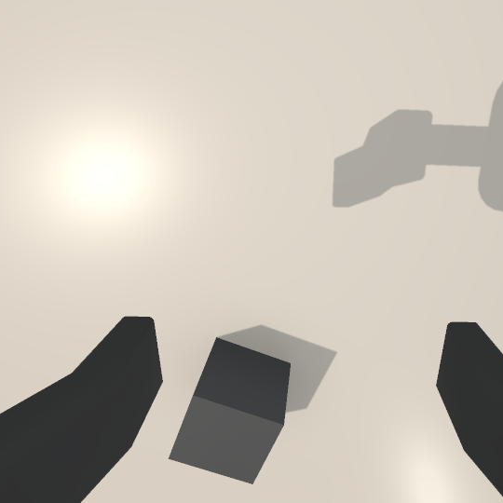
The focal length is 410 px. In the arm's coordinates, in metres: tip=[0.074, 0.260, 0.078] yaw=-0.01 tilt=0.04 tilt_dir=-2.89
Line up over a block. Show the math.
Block: pixel (234, 413)
Going straight down, the gripper lands at: (310, 230)
Error right in the image ≈ -0.032 m
Error up in the image ≈ -0.075 m
Image right, in the arm's axes = (cos(yaw), sin(yaw)) = (cos(-0.01), sin(-0.01)) = (1.000, -0.010)
Image up, in the arm's axes = (-sin(yaw), cos(yaw)) = (0.010, 1.000)
Move = error right × image right + error up × image up = -0.032 × (1.000, -0.010) + (-0.075) × (0.010, 1.000) = (-0.033, -0.075) m
New position = tip + move = (0.074, 0.260) + (-0.033, -0.075) = (0.041, 0.185) m
Length of the move = √((-0.033)² + (-0.075)²) = 0.082 m
Lined up before moving (within 0.02 m)? 0.082 ≥ 0.02, so no
